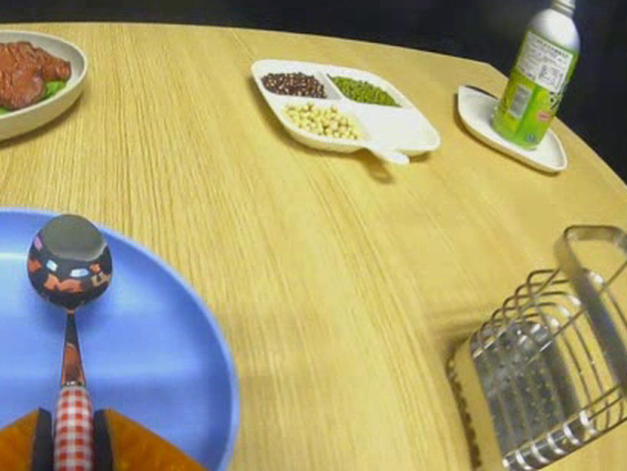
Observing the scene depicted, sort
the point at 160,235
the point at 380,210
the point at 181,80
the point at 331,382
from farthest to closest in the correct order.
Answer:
1. the point at 181,80
2. the point at 380,210
3. the point at 160,235
4. the point at 331,382

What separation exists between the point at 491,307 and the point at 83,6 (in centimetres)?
63.3

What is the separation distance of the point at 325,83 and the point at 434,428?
36.3 cm

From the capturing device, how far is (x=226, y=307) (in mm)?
253

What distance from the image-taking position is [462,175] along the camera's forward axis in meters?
0.43

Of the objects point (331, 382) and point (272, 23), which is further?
point (272, 23)

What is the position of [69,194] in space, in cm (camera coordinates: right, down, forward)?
(-14.9, -3.0, 28.2)

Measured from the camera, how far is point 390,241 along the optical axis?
336 millimetres

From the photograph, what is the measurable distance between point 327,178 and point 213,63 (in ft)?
0.74

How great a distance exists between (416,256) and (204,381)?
183 mm

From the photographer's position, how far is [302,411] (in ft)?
0.72

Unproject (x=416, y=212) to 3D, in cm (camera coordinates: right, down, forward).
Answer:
(7.8, -1.8, 37.0)

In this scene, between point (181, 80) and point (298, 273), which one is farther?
point (181, 80)

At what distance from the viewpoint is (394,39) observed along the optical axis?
2.550 ft

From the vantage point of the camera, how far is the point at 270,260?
0.29 metres

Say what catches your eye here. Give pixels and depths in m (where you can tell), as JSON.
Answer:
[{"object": "spoon", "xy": [72, 284], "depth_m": 0.167}, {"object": "wire cutlery holder", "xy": [564, 355]}, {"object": "green bottle", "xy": [538, 68]}]

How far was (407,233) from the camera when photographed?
1.143ft

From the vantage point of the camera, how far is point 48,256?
164 millimetres
